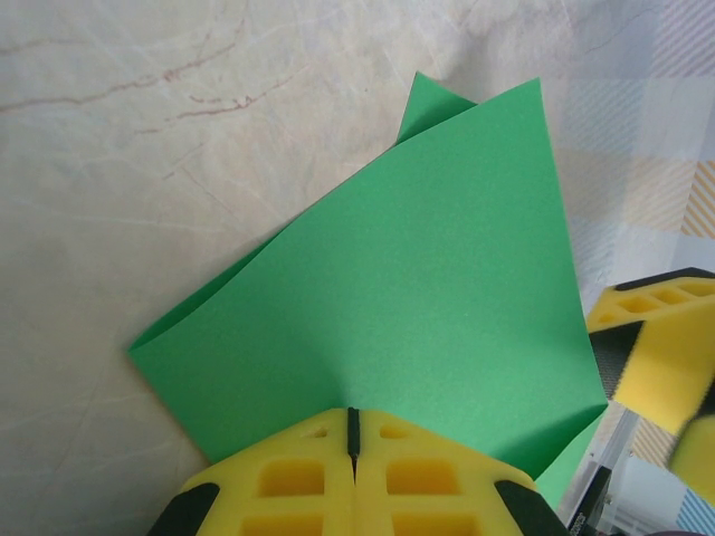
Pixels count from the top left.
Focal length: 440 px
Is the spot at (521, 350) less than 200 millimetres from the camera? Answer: Yep.
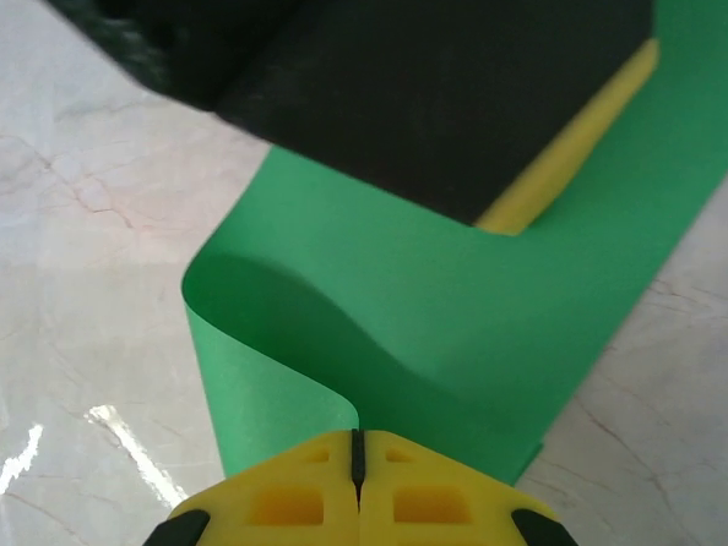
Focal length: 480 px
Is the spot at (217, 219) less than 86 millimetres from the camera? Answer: Nope.
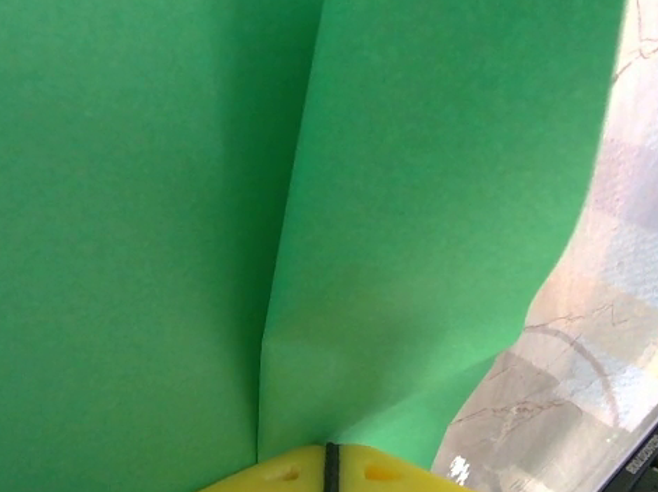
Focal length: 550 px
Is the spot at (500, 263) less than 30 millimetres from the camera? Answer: Nope.
